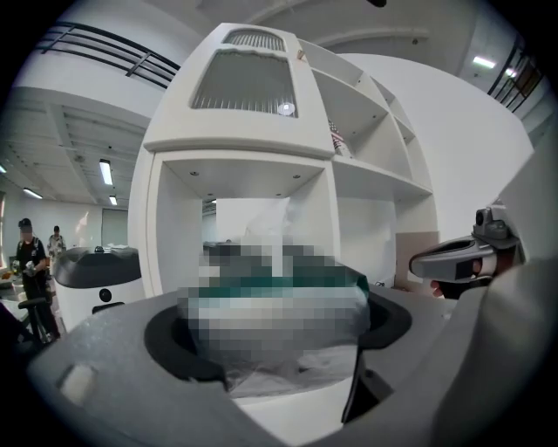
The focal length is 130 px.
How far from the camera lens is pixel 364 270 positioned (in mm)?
633

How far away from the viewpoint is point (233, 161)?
17.7cm

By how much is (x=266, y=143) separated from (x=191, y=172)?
0.131 m

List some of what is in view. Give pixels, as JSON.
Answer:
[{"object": "pack", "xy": [280, 296]}]

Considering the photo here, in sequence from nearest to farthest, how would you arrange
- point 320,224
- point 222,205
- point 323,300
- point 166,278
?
point 323,300 < point 166,278 < point 320,224 < point 222,205

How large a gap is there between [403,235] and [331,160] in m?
0.688

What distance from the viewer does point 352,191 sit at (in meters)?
0.429

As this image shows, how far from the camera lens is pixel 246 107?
16.8 centimetres

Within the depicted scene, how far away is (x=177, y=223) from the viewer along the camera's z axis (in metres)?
0.196

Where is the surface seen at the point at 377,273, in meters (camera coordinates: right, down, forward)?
(0.544, 0.295, 0.615)

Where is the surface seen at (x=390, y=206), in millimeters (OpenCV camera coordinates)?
(651, -88, 646)

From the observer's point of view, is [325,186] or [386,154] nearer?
[325,186]

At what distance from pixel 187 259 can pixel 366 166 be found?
0.427 metres

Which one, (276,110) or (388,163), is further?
(388,163)

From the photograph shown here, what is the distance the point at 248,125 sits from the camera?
0.525ft

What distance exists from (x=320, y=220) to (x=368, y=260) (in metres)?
0.626

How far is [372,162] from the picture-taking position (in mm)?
487

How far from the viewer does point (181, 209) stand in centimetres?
21.5
